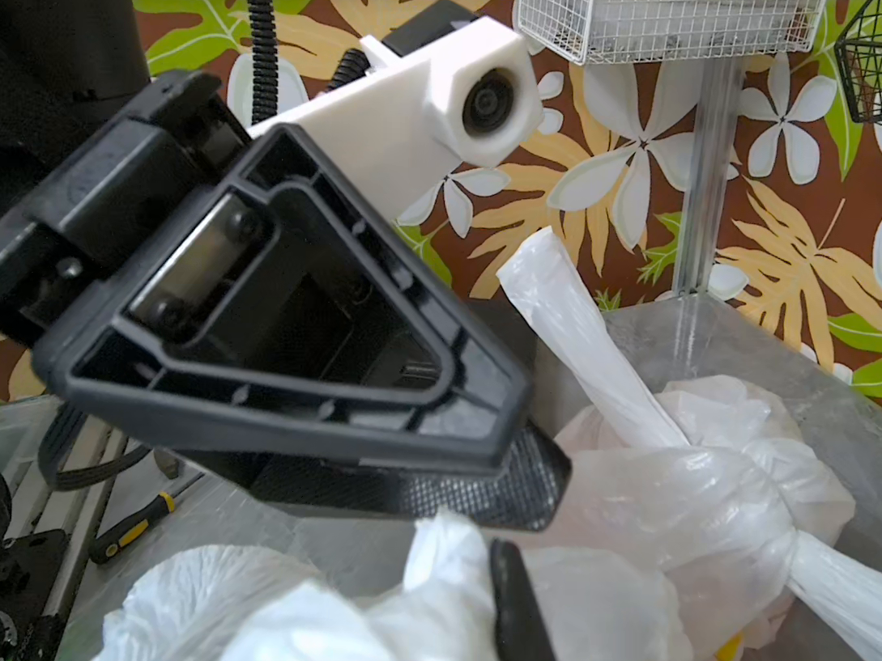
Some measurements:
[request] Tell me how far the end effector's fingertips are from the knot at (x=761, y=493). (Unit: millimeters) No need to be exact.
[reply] 207 millimetres
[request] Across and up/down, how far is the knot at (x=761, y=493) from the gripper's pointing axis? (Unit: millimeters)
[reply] right 127 millimetres, then down 113 millimetres
